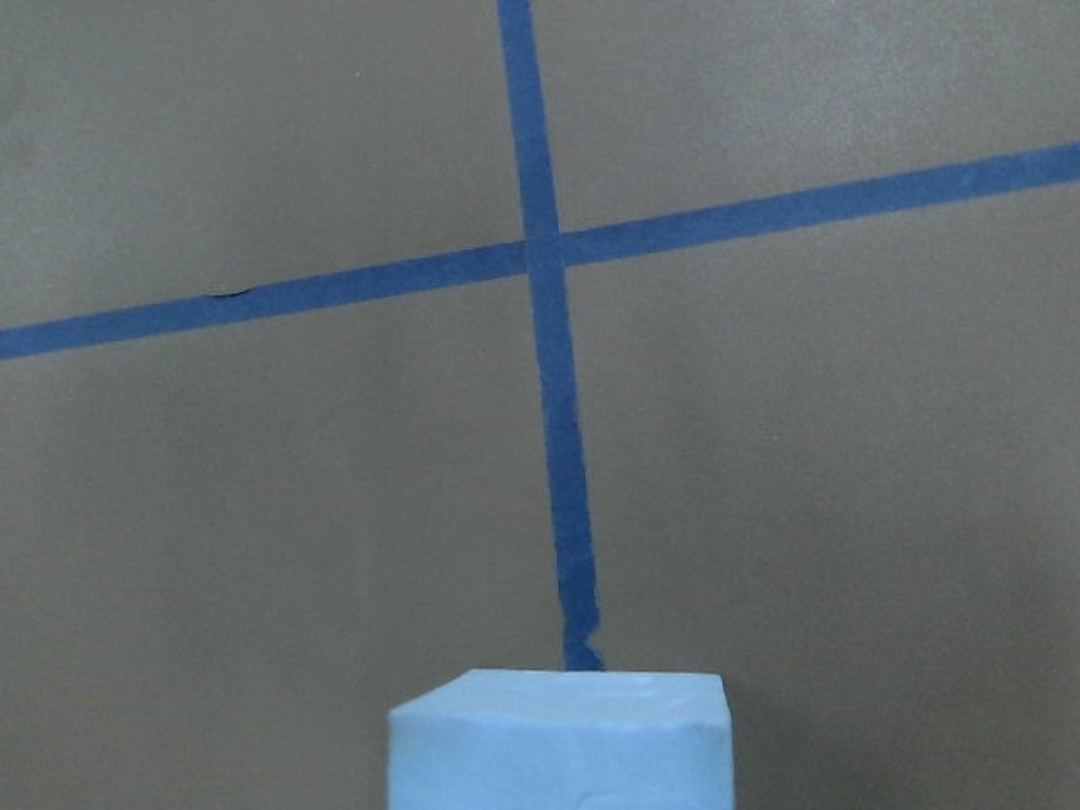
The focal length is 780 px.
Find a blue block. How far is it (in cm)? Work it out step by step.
Position in the image: (500, 738)
Endpoints: (390, 739), (731, 739)
Size in the image = 731 - 390 = 341 px
Physical size ≈ 5.8 cm
Distance = focal length · physical size / size in the image = 780 · 5.8 / 341 = 13.3 cm
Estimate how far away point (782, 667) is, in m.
0.18
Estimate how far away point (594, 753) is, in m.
0.13
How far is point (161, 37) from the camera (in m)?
0.26
